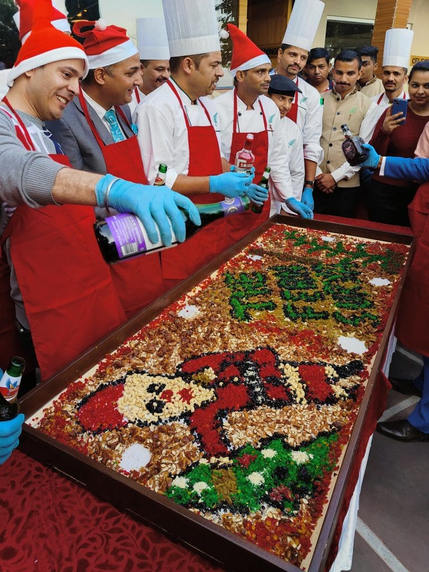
Does the man wearing tie at pixel 111,139 or the white chef hat at pixel 152,38 sit farther from the camera?
Answer:
white chef hat
Depth to the santa hat at pixel 104,43, please. In metres, please. Leave out the unit.
Answer:
1.75
How far is it from the white chef hat at pixel 152,38 over to point 390,81 in metres? Leave out the unit.
Answer:
1.62
